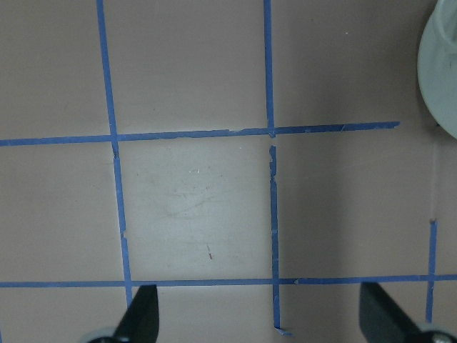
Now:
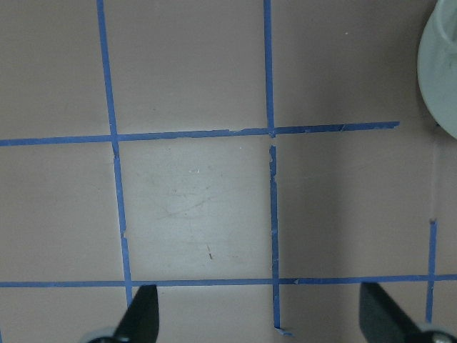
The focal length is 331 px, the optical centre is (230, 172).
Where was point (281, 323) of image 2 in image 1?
[281, 323]
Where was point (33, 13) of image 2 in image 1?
[32, 13]
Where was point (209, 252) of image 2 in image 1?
[209, 252]
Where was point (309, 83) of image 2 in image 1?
[309, 83]
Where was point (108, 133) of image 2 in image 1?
[108, 133]
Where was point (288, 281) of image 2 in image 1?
[288, 281]
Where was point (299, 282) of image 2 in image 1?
[299, 282]
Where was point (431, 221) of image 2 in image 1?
[431, 221]
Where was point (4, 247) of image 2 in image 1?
[4, 247]
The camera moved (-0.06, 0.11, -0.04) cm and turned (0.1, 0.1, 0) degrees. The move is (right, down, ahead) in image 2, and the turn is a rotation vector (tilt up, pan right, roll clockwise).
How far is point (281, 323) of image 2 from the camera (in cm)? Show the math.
Same point in image 1: (281, 323)
Lens distortion: small
Corrected for the turn = (281, 323) rotated by (-0.1, -0.1, 0) degrees = (280, 324)
Shift in x = 280 - 281 = -1 px, too small to triangulate
Depth ~ 53.5 cm
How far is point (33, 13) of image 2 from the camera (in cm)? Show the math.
Same point in image 1: (32, 13)
Lens distortion: small
Corrected for the turn = (32, 13) rotated by (-0.1, -0.1, 0) degrees = (31, 14)
Shift in x = 31 - 33 = -2 px, too small to triangulate
Depth ~ 47.7 cm
